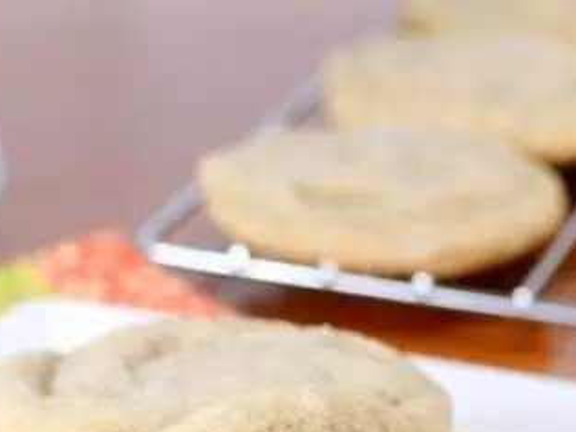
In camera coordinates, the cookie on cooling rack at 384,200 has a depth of 0.64 m.
